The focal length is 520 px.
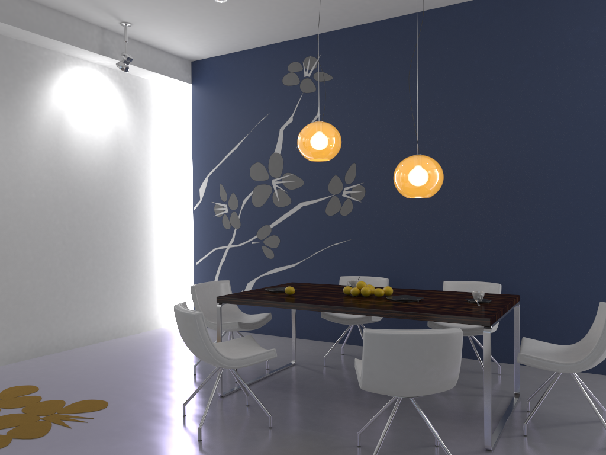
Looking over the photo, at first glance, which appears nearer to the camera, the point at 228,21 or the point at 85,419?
the point at 85,419

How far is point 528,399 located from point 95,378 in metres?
3.54

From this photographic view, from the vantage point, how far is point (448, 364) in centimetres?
266

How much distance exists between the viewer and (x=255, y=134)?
21.1 feet

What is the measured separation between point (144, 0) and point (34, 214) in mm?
2395

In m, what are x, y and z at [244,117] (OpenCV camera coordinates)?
(-0.73, -1.37, 6.51)

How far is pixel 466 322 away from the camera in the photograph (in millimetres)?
3116

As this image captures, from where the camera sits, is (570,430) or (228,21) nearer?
(570,430)

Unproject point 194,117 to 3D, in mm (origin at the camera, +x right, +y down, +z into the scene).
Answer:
(-1424, -1455, 6918)

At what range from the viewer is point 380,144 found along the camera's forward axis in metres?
5.61

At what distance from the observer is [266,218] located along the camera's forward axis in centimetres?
636

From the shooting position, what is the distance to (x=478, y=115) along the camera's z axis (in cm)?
509

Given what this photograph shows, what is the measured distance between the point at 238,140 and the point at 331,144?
271cm

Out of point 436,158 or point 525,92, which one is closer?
point 525,92

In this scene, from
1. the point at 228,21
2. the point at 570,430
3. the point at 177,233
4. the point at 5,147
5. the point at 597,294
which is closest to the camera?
the point at 570,430

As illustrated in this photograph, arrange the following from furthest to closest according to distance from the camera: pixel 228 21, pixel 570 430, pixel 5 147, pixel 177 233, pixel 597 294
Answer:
pixel 177 233 > pixel 228 21 > pixel 5 147 > pixel 597 294 > pixel 570 430

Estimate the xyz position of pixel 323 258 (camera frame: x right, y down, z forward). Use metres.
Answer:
(0.23, 0.35, 5.97)

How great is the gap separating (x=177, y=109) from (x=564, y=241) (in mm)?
5036

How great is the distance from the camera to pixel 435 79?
17.4 feet

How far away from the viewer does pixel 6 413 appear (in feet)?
12.4

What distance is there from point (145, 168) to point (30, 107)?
5.26ft

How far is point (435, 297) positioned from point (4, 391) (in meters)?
3.53

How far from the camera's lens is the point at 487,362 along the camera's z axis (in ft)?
10.0
